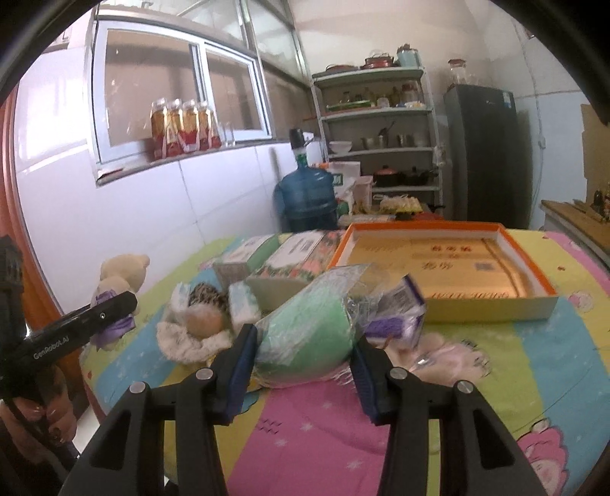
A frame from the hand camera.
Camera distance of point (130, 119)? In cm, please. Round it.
44
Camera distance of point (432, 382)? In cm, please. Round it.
13
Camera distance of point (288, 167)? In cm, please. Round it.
122
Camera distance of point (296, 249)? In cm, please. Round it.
31
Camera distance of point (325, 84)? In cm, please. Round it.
164
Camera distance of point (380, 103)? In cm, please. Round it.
166
